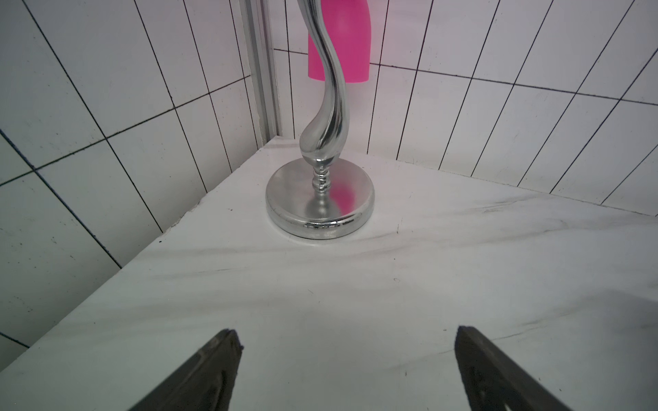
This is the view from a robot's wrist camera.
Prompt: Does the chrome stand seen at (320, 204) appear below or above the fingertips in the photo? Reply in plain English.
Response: The chrome stand seen at (320, 204) appears above the fingertips in the photo.

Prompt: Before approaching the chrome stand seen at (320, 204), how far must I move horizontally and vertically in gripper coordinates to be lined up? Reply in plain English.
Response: It's 2.0 centimeters left and 3.8 centimeters down in the gripper's frame.

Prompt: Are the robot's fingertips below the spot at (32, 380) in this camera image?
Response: No.

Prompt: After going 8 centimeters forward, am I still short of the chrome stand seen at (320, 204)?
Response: Yes.

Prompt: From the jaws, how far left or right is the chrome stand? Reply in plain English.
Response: 2.0 centimeters left, roughly.

